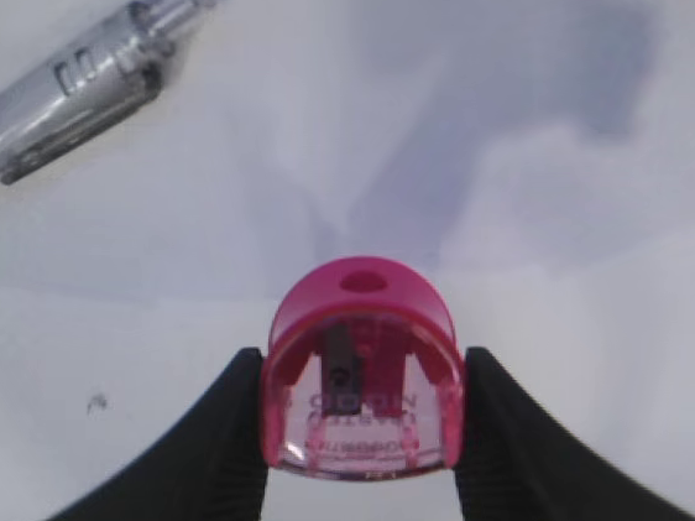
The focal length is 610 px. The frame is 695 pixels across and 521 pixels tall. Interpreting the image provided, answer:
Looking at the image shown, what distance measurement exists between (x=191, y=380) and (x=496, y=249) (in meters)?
0.088

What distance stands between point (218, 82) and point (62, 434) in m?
0.118

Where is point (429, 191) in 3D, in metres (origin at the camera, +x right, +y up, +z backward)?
(0.018, 0.015, -0.131)

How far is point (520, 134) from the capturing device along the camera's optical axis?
12.3 centimetres

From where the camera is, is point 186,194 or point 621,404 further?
point 621,404

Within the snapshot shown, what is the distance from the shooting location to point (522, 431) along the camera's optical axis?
0.086 meters

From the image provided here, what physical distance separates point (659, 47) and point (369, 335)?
0.078 metres

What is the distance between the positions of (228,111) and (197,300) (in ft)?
0.164

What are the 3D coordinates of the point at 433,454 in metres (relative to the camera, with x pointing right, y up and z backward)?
(0.015, -0.035, -0.111)

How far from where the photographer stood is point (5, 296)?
0.151m

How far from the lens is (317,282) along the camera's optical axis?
0.345ft

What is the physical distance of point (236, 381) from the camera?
4.02 inches

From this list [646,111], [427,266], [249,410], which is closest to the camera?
[249,410]

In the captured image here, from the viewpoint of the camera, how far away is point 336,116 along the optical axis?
0.122 m

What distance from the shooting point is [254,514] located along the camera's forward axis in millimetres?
103

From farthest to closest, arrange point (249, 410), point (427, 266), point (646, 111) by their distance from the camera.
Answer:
point (427, 266)
point (646, 111)
point (249, 410)

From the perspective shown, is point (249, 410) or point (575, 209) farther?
point (575, 209)

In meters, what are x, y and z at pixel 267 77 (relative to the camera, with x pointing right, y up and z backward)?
(-0.016, 0.036, -0.118)

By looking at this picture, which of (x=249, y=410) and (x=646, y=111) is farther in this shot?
(x=646, y=111)

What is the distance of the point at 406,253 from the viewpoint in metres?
0.141

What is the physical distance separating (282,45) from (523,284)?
0.078 meters

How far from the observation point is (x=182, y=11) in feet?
0.356

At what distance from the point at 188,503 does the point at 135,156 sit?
8.0cm
